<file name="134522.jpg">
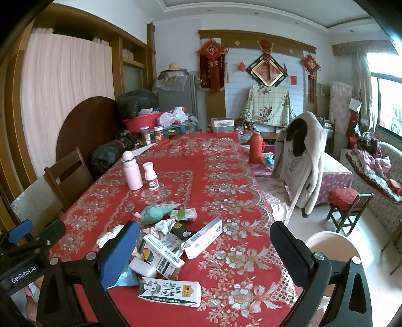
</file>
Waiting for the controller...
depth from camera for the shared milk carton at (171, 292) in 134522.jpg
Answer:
0.226 metres
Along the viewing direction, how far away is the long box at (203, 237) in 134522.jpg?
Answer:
0.350 metres
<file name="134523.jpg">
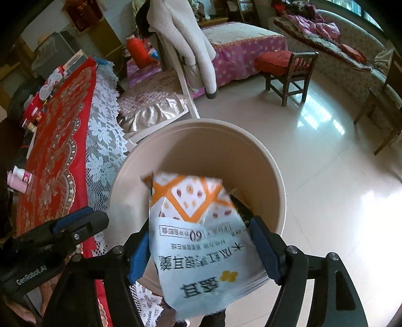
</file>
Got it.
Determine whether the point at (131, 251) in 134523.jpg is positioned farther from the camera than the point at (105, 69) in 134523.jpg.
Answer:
no
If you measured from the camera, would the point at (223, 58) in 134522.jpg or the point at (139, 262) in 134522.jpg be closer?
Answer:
the point at (139, 262) in 134522.jpg
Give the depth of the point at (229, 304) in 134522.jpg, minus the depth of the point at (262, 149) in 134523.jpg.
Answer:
0.036 metres
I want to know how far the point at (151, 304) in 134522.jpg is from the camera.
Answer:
0.230 metres
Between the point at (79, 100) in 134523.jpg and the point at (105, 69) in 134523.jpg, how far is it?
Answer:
0.490 metres
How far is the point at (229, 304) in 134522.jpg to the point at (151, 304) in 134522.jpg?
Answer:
0.159 metres
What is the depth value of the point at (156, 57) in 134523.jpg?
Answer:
0.854 metres
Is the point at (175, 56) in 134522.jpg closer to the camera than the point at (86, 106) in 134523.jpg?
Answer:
no
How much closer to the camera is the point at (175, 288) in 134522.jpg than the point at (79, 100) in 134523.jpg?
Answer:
0.153 metres
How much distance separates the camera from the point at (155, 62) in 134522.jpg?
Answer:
2.272 metres
